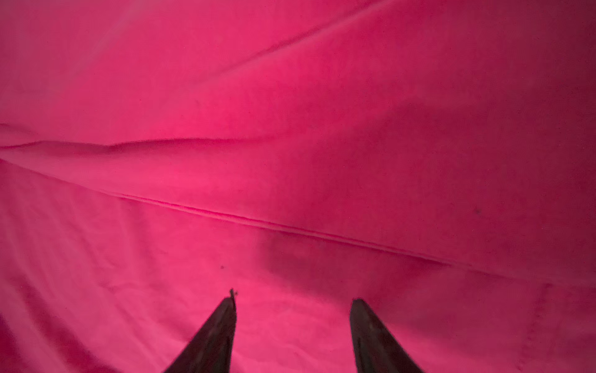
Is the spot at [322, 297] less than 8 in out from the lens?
Yes.
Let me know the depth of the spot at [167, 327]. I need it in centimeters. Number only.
13.8
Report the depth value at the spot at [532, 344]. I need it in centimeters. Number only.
8.7
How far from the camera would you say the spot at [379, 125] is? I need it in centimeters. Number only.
9.3
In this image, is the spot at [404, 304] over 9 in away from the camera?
No.
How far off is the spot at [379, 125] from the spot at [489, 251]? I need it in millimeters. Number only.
67
